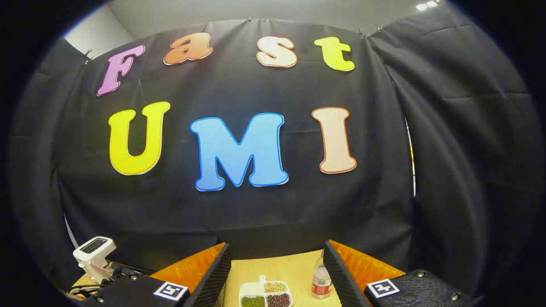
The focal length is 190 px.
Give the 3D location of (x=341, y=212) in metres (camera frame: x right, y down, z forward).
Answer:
(0.262, 0.249, 0.617)

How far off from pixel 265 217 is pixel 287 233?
0.118 meters

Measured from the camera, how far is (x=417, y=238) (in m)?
0.561

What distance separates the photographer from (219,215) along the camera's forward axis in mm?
570

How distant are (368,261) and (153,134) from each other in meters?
0.695

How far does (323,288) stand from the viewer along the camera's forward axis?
1.129ft

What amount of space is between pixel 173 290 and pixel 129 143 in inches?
27.35

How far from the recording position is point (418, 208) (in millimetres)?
569

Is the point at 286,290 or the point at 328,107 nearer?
the point at 286,290

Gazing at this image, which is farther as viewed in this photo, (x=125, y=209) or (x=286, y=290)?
(x=125, y=209)

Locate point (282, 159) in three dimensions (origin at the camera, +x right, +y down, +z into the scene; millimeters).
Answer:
(32, 21, 600)

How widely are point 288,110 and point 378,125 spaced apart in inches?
14.49

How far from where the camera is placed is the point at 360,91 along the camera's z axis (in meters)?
0.641

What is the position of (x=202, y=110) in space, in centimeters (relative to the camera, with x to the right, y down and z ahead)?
(-24.4, -17.6, 57.5)

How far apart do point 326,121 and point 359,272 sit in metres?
0.598

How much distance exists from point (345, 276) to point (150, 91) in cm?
79.9

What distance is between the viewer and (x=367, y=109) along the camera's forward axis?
2.083ft

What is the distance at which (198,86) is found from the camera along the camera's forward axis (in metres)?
0.578

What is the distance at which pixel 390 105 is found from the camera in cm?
61.4

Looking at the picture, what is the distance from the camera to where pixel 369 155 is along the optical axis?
2.070 feet
